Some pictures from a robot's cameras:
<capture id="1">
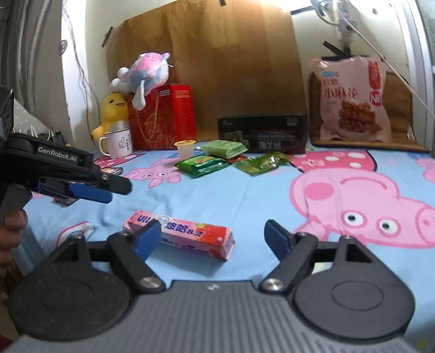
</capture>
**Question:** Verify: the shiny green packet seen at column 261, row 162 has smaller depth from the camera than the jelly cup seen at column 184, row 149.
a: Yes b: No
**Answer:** a: Yes

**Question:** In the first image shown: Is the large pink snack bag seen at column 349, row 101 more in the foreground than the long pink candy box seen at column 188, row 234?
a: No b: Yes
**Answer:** a: No

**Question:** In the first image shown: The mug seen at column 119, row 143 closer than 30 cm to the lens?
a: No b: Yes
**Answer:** a: No

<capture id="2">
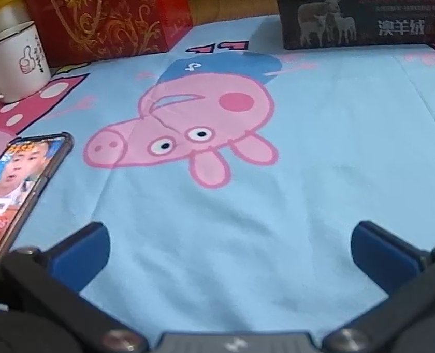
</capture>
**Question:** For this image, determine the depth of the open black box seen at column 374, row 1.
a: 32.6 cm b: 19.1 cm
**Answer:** a: 32.6 cm

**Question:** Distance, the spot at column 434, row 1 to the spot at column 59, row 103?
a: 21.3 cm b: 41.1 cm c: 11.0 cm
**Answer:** b: 41.1 cm

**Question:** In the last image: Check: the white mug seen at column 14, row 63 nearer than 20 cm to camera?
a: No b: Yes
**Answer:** a: No

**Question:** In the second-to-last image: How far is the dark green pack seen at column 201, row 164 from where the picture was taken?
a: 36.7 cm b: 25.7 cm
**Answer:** a: 36.7 cm

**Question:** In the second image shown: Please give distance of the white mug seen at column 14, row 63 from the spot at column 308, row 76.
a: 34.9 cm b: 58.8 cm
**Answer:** a: 34.9 cm

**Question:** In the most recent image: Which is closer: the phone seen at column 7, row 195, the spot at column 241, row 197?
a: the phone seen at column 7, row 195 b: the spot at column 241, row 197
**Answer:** b: the spot at column 241, row 197

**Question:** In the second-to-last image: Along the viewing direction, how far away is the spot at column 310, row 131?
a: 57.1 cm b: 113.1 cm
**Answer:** a: 57.1 cm

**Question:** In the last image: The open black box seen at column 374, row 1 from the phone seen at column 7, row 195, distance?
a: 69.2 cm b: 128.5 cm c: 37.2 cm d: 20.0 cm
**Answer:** c: 37.2 cm

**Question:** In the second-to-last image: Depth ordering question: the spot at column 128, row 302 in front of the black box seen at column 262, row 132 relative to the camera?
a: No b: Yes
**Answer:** b: Yes

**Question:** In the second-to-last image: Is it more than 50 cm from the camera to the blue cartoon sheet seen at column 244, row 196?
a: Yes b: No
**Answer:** b: No

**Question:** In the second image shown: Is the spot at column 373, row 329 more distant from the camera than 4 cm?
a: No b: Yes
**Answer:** b: Yes

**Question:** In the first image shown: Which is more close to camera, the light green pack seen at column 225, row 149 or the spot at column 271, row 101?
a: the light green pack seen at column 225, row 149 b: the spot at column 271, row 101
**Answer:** a: the light green pack seen at column 225, row 149

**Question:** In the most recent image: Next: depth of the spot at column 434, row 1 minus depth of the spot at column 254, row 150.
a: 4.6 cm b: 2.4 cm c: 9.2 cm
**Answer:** a: 4.6 cm

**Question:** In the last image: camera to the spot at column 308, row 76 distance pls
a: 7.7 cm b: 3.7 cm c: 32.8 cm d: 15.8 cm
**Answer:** c: 32.8 cm

